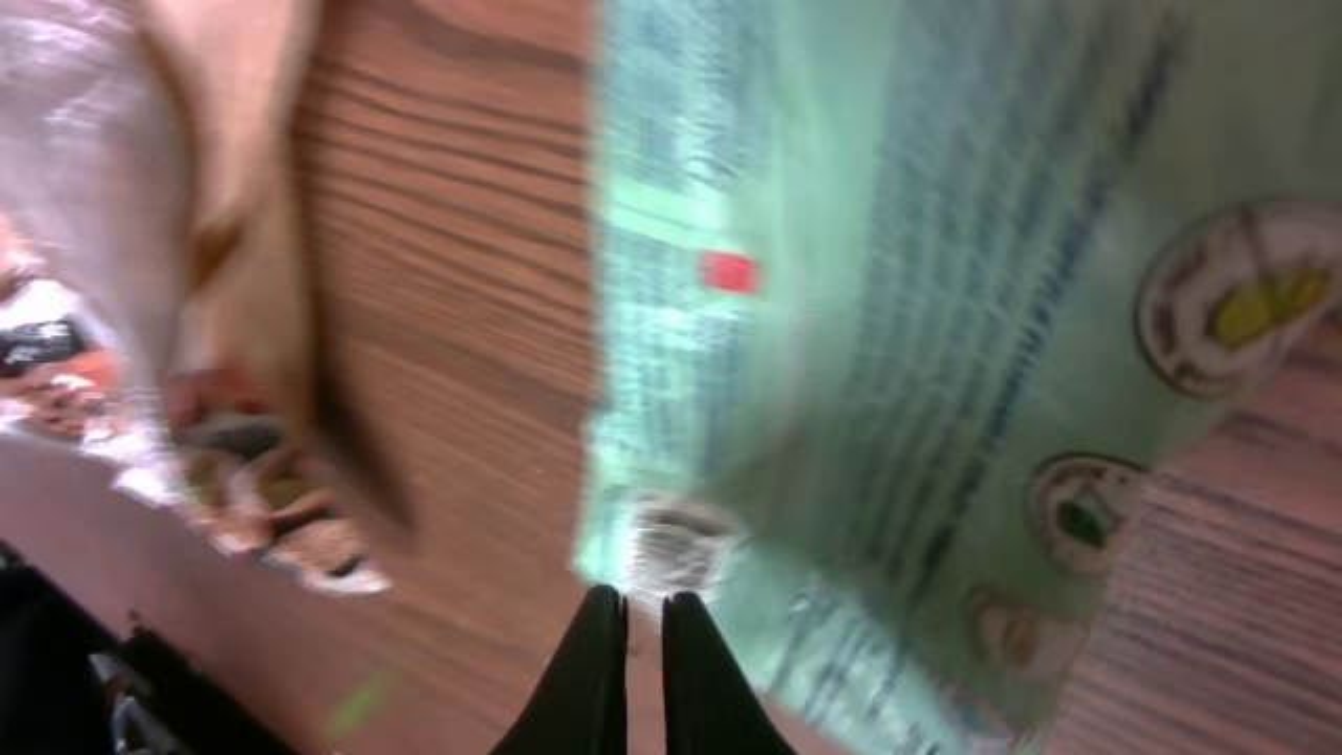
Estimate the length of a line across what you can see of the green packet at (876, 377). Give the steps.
True size ≈ 9.2 cm
Edges: (604, 377), (1259, 377)
Size in the image = 1259 - 604 = 655 px
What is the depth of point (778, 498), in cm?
11.6
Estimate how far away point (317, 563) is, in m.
0.167
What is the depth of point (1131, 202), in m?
0.075
